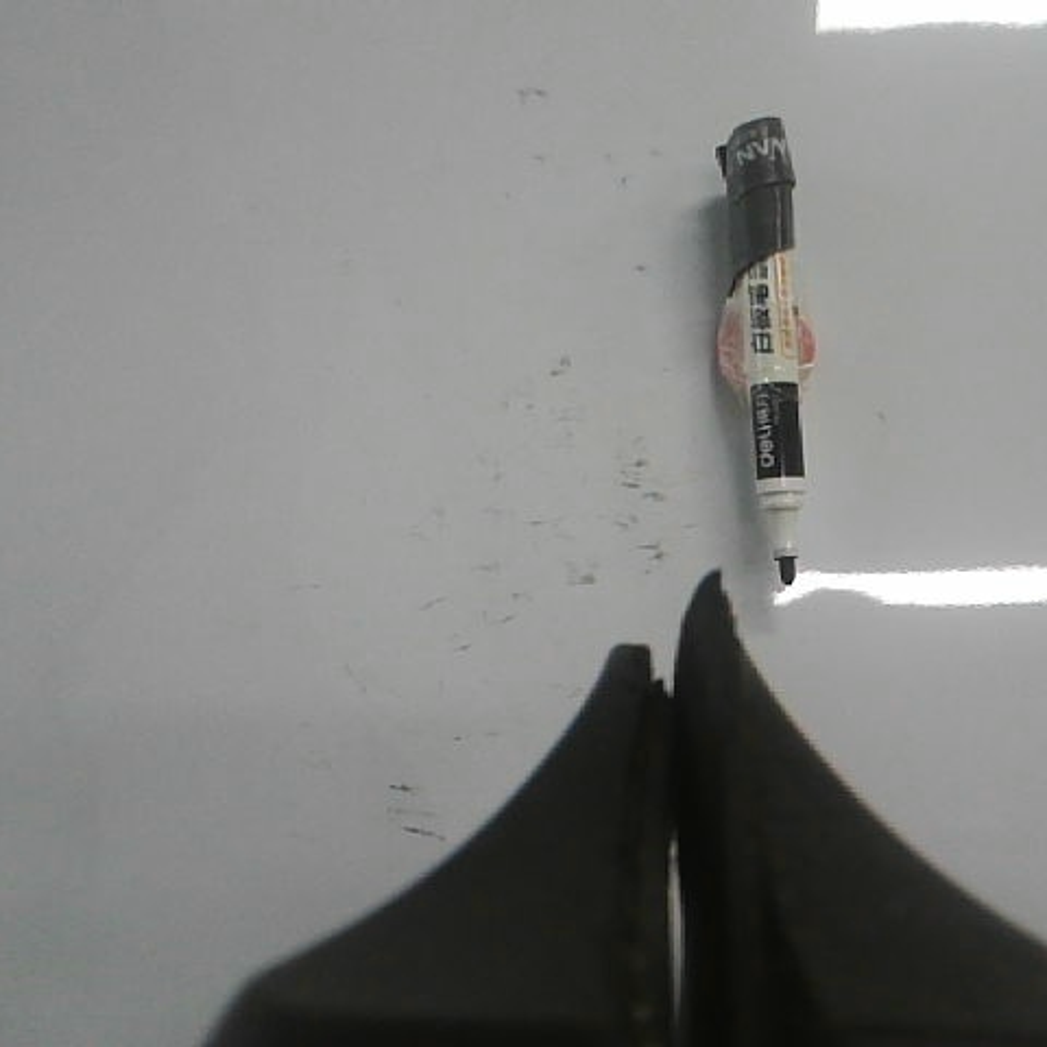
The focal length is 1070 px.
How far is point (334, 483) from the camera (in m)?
0.324
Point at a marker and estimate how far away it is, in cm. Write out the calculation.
Pixel: (755, 162)
Edge pixels: (750, 121), (796, 555)
Apparent span = √((796 - 750)² + (555 - 121)²) = 436 px
Actual span ≈ 12.4 cm
Depth = focal length · actual span / apparent span = 1070 · 12.4 / 436 = 30.4 cm
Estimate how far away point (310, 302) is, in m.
0.329
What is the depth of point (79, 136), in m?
0.334
